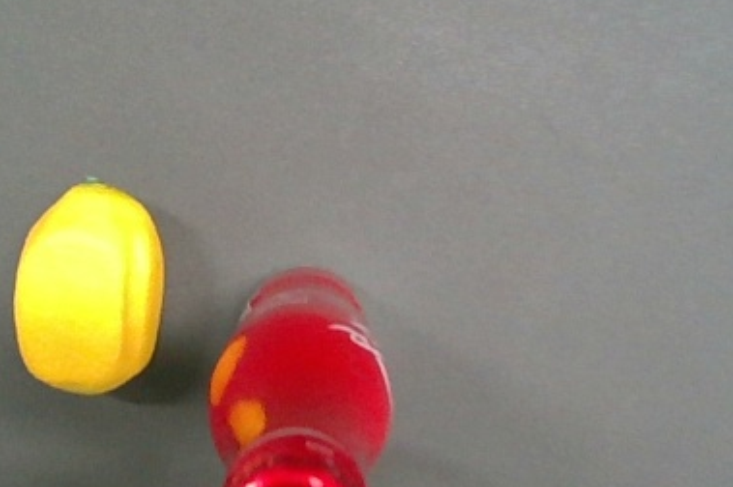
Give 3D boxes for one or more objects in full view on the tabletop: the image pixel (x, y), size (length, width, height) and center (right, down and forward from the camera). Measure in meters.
- yellow plastic lemon: [89, 277], [0.071, 0.046, 0.049], [-0.097, 0.015, 0.273] m

